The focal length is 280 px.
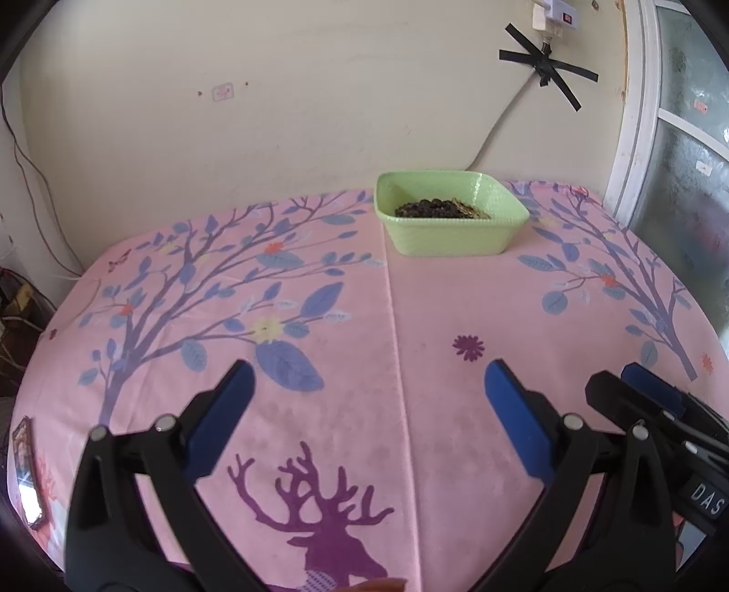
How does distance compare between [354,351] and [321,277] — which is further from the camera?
[321,277]

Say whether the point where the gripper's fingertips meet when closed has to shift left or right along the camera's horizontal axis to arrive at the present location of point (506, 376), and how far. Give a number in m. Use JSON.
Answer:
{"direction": "right", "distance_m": 0.051}

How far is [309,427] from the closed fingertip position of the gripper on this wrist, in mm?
86

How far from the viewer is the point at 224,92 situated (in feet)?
0.98

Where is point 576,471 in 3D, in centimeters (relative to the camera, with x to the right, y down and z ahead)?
(5.2, 4.5, 4.4)

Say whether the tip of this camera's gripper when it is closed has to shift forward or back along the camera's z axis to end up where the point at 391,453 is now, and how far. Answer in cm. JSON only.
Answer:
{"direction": "forward", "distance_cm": 2.8}

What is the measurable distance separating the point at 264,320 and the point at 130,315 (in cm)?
20.8

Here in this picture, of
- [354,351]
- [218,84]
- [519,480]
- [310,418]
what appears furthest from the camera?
[218,84]

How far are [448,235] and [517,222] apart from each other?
0.08m

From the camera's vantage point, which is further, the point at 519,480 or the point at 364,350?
the point at 364,350

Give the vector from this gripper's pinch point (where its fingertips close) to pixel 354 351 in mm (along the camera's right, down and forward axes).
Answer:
(-11, 16, 91)

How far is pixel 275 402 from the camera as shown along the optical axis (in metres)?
0.19

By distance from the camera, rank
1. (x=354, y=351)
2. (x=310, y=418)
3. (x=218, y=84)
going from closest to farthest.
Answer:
(x=310, y=418), (x=354, y=351), (x=218, y=84)

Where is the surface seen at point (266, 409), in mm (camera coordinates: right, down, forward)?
(-76, 90, 186)

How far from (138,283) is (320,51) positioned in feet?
1.39

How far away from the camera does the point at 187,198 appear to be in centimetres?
40.5

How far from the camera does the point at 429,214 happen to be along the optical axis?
346mm

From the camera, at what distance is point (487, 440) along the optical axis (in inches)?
6.20

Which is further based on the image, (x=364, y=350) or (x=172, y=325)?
(x=172, y=325)

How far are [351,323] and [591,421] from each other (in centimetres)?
22.3

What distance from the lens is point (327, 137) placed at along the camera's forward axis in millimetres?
376

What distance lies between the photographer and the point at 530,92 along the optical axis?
32.2cm

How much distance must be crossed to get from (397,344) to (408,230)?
11.7 centimetres

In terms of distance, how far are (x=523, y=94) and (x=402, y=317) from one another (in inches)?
16.52

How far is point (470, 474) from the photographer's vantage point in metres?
0.14

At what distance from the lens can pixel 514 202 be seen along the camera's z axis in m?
0.30

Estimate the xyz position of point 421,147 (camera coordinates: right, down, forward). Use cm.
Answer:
(8.3, -22.2, 39.7)
